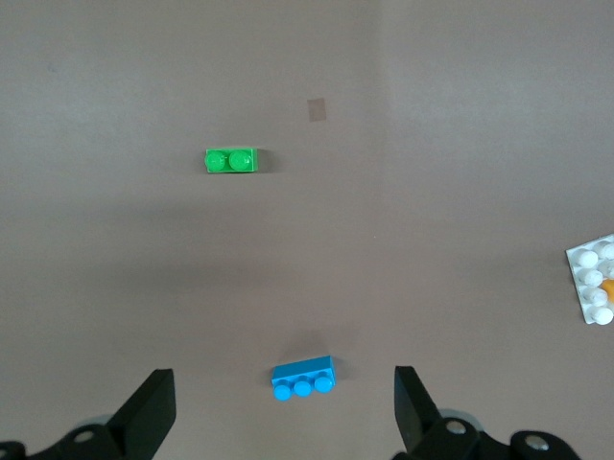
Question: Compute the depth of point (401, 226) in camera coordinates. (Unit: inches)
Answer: Around 21.8 inches.

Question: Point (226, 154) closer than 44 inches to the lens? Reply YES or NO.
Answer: YES

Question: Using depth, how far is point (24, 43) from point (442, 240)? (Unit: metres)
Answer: About 0.655 metres.

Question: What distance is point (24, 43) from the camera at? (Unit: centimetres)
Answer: 51.2 centimetres, roughly.

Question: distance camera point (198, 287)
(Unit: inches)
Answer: Roughly 22.9 inches from the viewpoint.

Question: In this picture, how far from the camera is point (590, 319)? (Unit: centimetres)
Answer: Maybe 56.8 centimetres.

